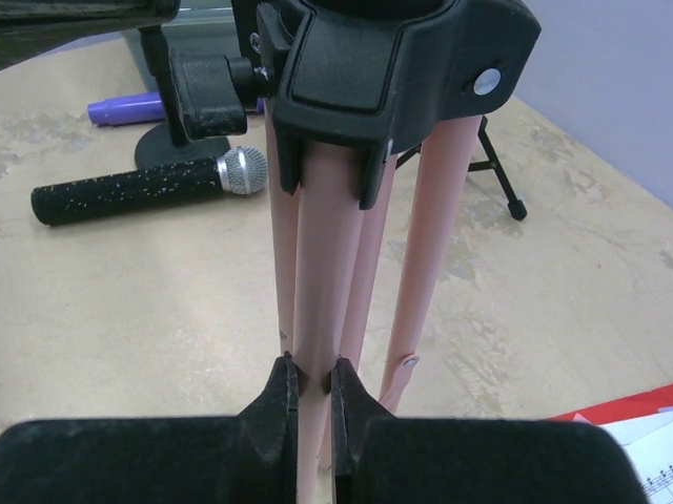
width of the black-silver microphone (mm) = 41
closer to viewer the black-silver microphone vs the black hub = black hub
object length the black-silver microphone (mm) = 226
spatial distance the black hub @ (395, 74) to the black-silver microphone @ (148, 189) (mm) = 426
